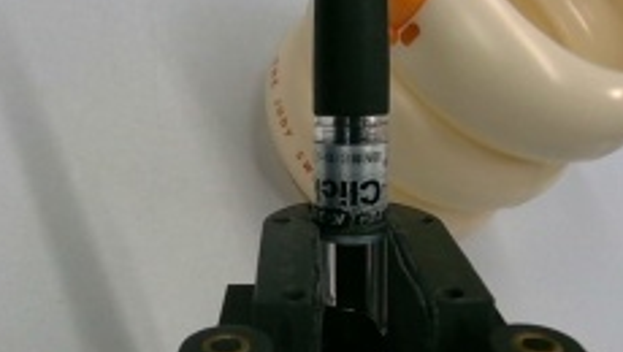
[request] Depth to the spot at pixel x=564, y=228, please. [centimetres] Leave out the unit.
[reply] 27.1
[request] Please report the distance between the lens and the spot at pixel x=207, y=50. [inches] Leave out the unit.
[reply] 8.8
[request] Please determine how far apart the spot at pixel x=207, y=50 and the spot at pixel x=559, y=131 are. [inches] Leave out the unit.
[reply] 5.1
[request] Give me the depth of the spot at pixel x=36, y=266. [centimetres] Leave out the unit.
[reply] 15.9
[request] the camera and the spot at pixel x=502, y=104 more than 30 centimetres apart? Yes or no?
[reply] No
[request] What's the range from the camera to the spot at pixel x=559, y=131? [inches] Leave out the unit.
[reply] 6.0
